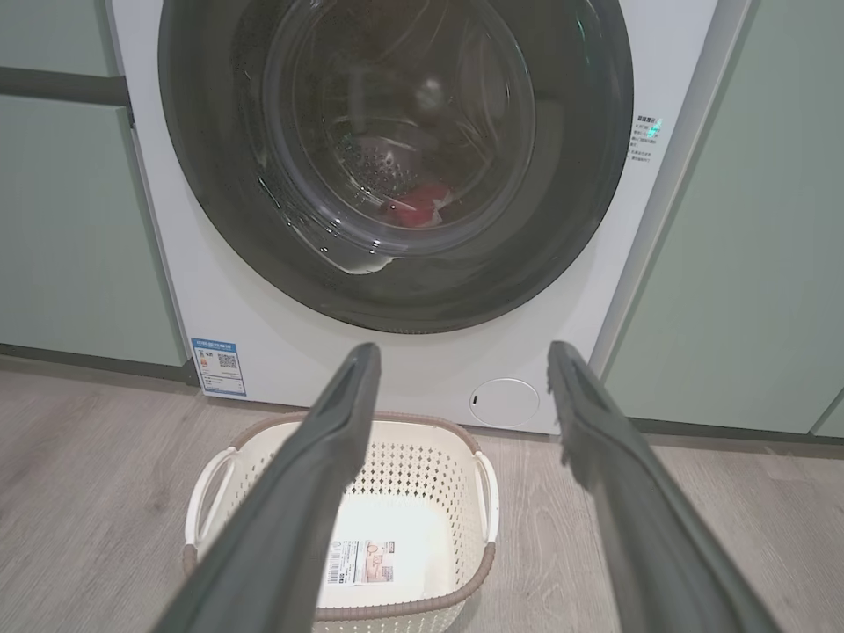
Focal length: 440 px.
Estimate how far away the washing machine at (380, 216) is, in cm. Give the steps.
Physical size ≈ 60.9 cm
Edge pixels: (153, 216), (641, 216)
Size in the image = 641 - 153 = 488 px
Depth = focal length · physical size / size in the image = 440 · 60.9 / 488 = 54.9 cm
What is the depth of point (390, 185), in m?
0.552
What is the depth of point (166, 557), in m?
0.521
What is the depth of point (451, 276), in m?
0.546
